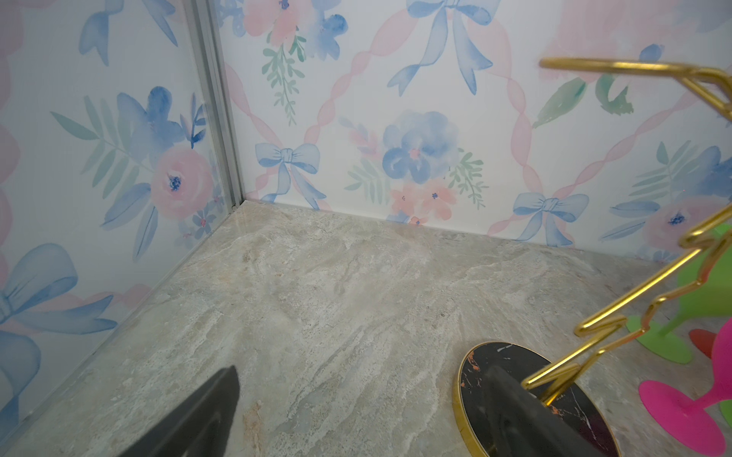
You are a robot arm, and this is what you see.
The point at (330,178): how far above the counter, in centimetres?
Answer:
Its height is 5.9 cm.
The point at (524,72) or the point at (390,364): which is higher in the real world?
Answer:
The point at (524,72) is higher.
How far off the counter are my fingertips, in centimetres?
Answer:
The tips are 20.4 cm up.
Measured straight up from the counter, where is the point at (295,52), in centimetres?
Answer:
It's 27.1 cm up.
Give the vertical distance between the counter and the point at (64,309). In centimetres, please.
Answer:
Its height is 2.6 cm.
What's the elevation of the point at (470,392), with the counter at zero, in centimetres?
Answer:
It's 2.1 cm up.
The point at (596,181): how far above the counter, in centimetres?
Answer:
It's 13.2 cm up.
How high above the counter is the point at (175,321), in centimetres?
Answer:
It's 0.0 cm up.
